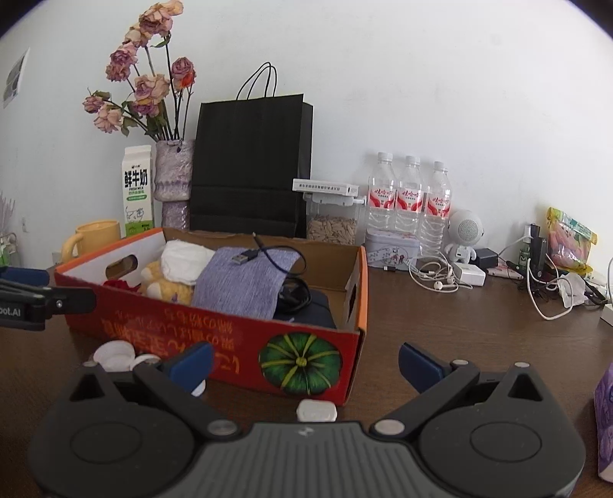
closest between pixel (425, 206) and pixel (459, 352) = pixel (459, 352)
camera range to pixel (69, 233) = 34.5 inches
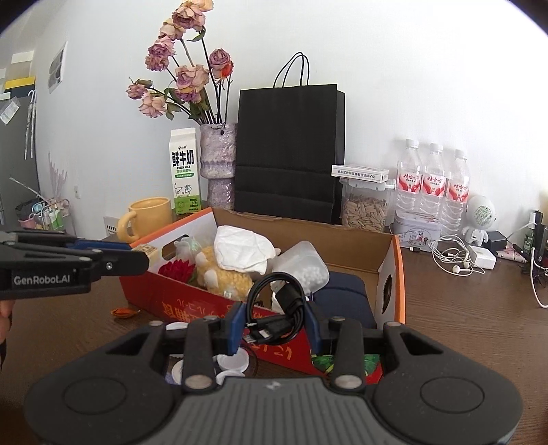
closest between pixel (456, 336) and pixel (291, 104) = pixel (456, 336)
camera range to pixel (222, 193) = 26.3 inches
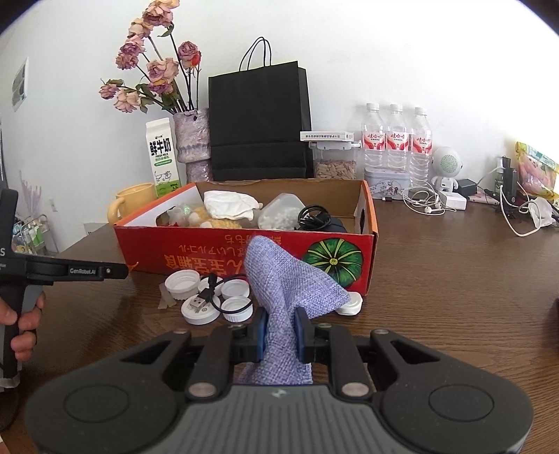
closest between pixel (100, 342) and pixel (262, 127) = pixel (100, 342)
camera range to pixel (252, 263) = 6.2 inches
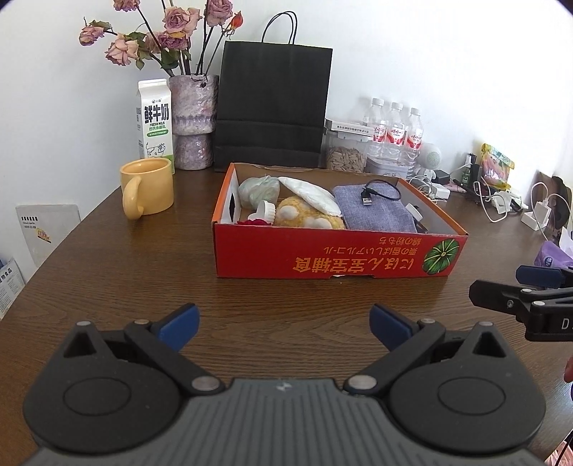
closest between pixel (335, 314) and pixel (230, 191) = pixel (335, 314)
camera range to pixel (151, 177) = 15.0 inches
